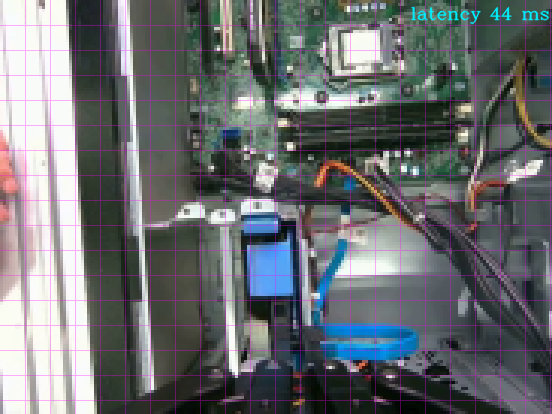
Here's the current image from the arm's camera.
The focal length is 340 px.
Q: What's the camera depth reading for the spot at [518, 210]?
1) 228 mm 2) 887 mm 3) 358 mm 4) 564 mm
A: 1) 228 mm
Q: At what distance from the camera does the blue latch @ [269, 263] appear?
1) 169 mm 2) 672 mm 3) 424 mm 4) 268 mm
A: 1) 169 mm
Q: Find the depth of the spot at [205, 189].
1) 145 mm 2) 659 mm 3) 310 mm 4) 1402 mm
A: 3) 310 mm
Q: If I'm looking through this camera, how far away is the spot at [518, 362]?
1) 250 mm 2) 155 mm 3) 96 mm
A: 1) 250 mm
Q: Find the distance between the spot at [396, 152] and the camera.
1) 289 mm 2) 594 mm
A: 1) 289 mm
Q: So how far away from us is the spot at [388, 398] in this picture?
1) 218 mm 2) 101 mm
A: 2) 101 mm
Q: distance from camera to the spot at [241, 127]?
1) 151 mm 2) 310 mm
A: 2) 310 mm
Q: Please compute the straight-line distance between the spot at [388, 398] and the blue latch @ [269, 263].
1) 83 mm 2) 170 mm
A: 1) 83 mm
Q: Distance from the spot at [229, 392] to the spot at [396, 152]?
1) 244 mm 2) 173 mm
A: 1) 244 mm
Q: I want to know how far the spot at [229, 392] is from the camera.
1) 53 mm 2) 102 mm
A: 2) 102 mm
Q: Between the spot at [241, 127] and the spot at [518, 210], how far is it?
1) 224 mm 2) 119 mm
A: 1) 224 mm
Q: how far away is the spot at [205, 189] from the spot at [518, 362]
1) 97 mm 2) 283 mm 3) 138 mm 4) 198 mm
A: 2) 283 mm
